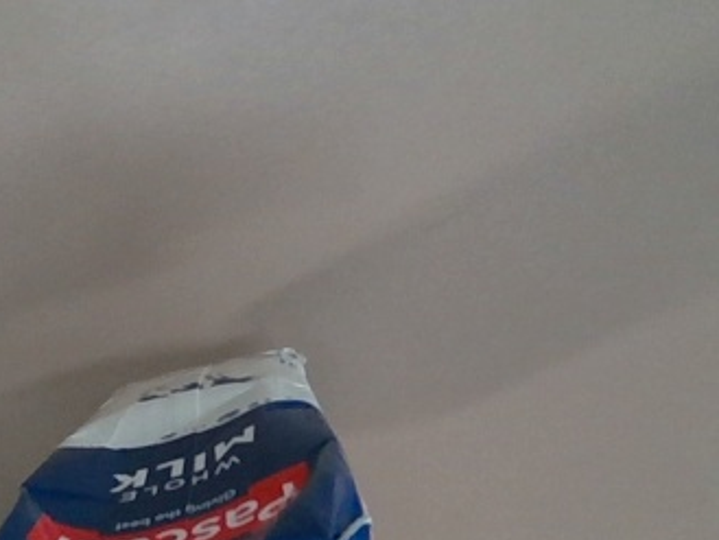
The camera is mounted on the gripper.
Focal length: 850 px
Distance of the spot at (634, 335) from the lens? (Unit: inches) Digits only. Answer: 16.1
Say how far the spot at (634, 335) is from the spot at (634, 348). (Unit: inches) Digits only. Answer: 0.3
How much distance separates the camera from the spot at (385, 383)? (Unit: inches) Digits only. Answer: 15.4
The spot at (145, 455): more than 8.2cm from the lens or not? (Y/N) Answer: Y
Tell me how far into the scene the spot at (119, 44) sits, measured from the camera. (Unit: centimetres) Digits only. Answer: 33.4
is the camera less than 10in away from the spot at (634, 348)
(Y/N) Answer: N
